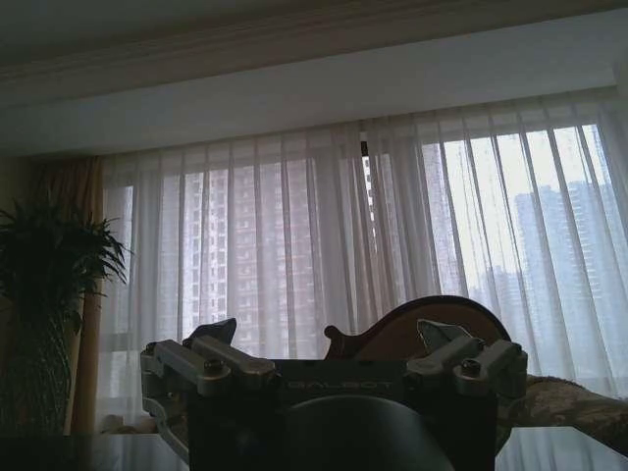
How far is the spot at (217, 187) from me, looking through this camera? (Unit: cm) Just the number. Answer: 271.9
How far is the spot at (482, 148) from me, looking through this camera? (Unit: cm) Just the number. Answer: 248.6
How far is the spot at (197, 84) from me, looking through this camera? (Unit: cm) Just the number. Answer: 197.5
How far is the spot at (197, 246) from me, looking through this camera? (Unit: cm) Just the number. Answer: 264.1
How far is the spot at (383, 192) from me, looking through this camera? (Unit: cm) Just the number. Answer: 254.1
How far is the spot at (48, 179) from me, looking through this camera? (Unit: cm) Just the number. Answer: 279.0
